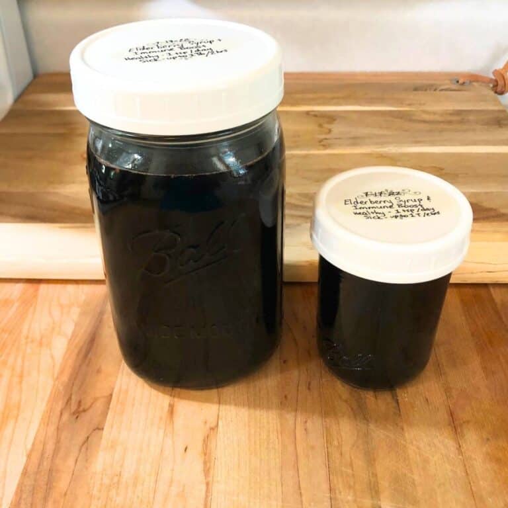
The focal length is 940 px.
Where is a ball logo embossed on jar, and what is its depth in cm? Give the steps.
Pixel: (187, 251)
Endpoints: (141, 258), (245, 229)
Span in pixels = √((245 − 141)² + (258 − 229)²) = 108 px
Physical span ≈ 5.2 cm
Distance = focal length × physical span / span in pixels = 940 × 5.2 / 108 = 45.3 cm
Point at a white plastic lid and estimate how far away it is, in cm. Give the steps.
Pixel: (177, 77)
Endpoints: (72, 79), (280, 73)
Span in pixels = √((280 − 72)² + (79 − 73)²) = 208 px
Physical span ≈ 9.2 cm
Distance = focal length × physical span / span in pixels = 940 × 9.2 / 208 = 41.6 cm
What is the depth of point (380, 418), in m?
0.481
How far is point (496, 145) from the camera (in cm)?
64.6
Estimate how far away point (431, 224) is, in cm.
45.3
